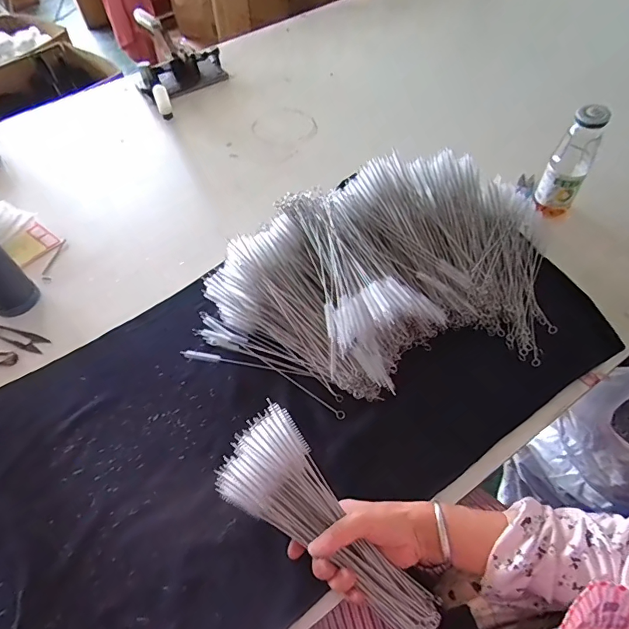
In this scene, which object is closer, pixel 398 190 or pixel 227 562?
pixel 227 562

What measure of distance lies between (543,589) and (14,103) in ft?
6.55

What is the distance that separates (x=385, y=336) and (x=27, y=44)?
1.95 metres

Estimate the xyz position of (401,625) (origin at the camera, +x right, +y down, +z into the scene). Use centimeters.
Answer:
(8.0, 28.8, 39.5)

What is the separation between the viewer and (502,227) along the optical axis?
69.6 centimetres

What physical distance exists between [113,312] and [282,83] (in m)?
0.76

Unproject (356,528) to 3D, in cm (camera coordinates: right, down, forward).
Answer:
(3.9, 20.3, 40.9)

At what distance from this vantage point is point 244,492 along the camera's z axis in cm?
44.4

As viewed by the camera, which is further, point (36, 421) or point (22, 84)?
point (22, 84)

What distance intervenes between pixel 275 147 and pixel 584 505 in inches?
36.77

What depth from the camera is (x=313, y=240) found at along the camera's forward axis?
617 mm

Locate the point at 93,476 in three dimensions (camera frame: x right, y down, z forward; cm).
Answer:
(-26.3, 19.4, 51.7)

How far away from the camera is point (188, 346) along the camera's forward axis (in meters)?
0.63

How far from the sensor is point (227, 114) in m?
1.02

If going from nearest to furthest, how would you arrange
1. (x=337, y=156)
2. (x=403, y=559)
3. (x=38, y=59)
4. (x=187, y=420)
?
1. (x=403, y=559)
2. (x=187, y=420)
3. (x=337, y=156)
4. (x=38, y=59)

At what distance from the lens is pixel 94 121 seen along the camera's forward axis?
1.05 meters

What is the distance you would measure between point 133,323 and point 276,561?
0.37m

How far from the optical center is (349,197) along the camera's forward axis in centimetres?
69.3

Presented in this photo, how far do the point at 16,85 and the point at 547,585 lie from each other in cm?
202.2

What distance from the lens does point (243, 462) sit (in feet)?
1.47

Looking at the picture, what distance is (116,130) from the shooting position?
1.02 m

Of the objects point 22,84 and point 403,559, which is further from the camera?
point 22,84

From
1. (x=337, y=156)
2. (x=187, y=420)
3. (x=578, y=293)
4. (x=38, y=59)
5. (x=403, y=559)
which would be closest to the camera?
(x=403, y=559)
